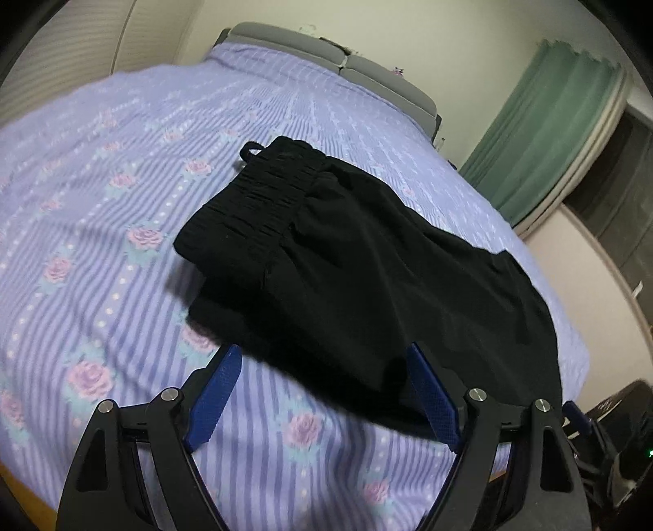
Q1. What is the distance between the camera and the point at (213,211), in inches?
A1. I'd say 4.7 inches.

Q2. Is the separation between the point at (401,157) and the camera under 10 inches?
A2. no

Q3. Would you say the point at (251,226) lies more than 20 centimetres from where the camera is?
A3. no

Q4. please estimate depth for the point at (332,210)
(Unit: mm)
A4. I'd estimate 145 millimetres.

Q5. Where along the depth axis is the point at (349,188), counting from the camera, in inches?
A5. I'd say 7.0 inches.

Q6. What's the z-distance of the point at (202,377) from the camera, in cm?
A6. Around 7.7 centimetres.

